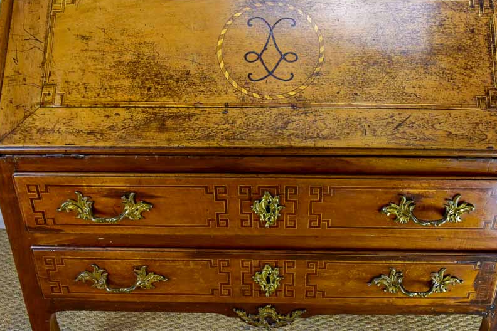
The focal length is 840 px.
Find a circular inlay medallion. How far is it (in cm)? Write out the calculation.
Position in the image: (270, 51)
Endpoints: (216, 51), (323, 51)
Size in pixels = 323 - 216 = 107 px
Real size: about 17.8 cm
Distance = focal length * real size / size in pixels = 840 * 17.8 / 107 = 139.7 cm
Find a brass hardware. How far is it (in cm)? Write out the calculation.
Position in the image: (410, 205)
Endpoints: (381, 212), (474, 209)
Size in pixels = sqrt((474 - 381)^2 + (212 - 209)^2) = 93 px
Real size: about 15.3 cm
Distance = focal length * real size / size in pixels = 840 * 15.3 / 93 = 138.2 cm
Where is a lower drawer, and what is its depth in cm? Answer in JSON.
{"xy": [270, 276], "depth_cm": 146.0}
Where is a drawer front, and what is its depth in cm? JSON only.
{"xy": [272, 216], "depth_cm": 139.0}
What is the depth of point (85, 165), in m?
1.359
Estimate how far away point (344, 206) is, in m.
1.390
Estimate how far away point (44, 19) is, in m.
1.413
